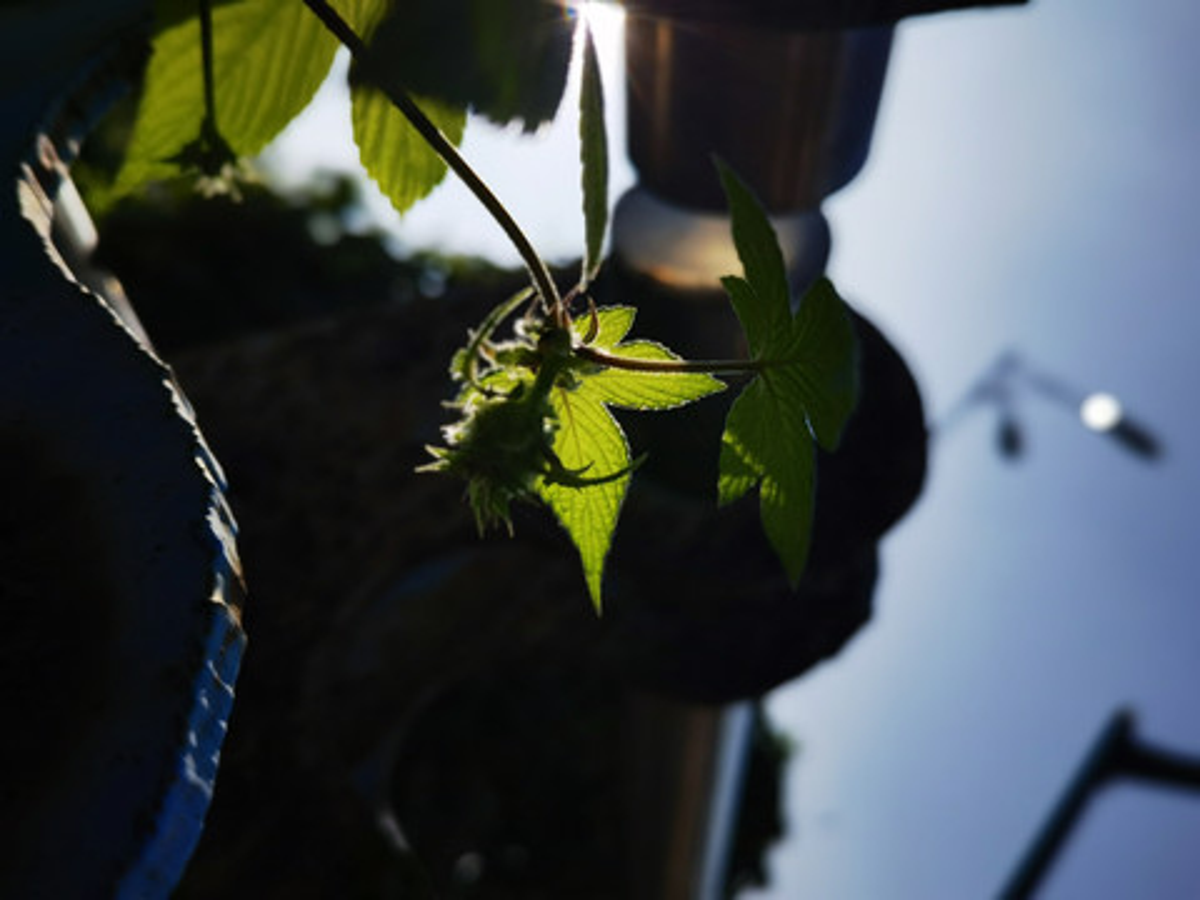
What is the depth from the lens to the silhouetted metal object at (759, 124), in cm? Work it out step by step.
Edge pixels: (626, 112), (876, 112)
Actual size across the line of sight ≈ 8.1 cm
Size in pixels = 876 - 626 = 250 px
Focal length ≈ 1090 px
Distance from the camera = focal length × actual size / size in pixels = 1090 × 8.1 / 250 = 35.3 cm
